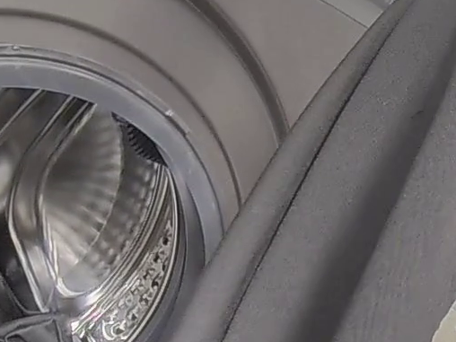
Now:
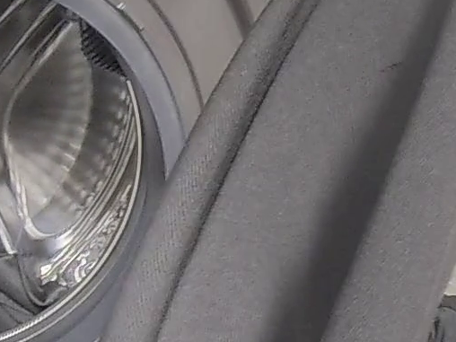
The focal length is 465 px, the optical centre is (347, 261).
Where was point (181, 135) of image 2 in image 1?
[221, 225]
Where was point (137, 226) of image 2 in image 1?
[178, 297]
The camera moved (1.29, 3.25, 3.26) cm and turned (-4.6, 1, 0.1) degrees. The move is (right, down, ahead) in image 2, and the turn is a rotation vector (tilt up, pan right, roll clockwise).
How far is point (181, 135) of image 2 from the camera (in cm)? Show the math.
Same point in image 1: (221, 225)
Lens distortion: too large to triangulate
Depth ≈ 30.9 cm
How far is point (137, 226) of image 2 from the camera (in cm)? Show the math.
Same point in image 1: (178, 297)
Lens distortion: too large to triangulate
Depth ≈ 35.3 cm
